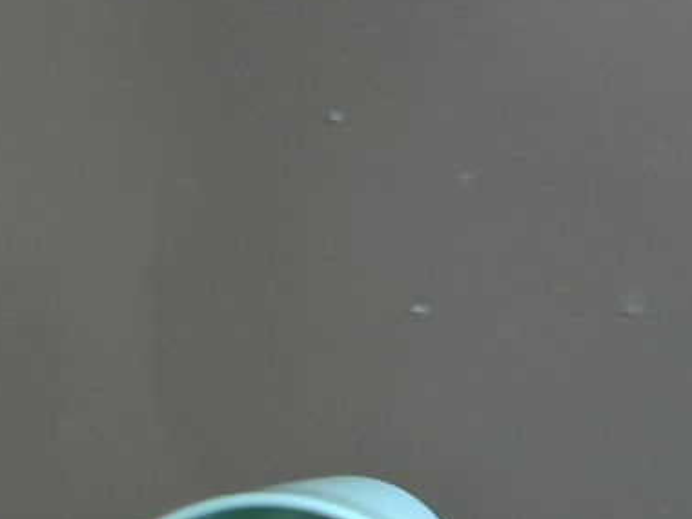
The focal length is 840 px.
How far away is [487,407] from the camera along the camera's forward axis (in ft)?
0.770

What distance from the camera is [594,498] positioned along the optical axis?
0.228 metres

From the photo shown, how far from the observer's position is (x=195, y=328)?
251 millimetres

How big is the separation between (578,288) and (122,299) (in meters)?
0.133

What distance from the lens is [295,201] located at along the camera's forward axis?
0.248 meters

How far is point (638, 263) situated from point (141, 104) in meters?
0.154

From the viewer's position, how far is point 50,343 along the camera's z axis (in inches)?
10.20

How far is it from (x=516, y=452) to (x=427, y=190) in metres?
0.078

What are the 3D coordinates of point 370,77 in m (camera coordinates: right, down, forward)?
(0.007, -0.054, 0.246)

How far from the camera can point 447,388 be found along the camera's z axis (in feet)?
0.778

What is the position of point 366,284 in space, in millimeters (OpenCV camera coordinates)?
(6, 7, 243)

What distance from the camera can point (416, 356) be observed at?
23.9 cm

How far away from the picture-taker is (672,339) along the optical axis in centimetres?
22.6

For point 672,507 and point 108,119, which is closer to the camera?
point 672,507

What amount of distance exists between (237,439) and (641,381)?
0.377 ft

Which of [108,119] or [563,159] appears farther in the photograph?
[108,119]

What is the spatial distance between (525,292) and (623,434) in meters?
0.047

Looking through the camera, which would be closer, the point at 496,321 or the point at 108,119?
the point at 496,321

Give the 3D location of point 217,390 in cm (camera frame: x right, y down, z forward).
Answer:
(-3.7, 3.8, 24.9)

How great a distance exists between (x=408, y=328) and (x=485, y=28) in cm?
9.0

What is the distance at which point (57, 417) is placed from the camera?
25.7 centimetres
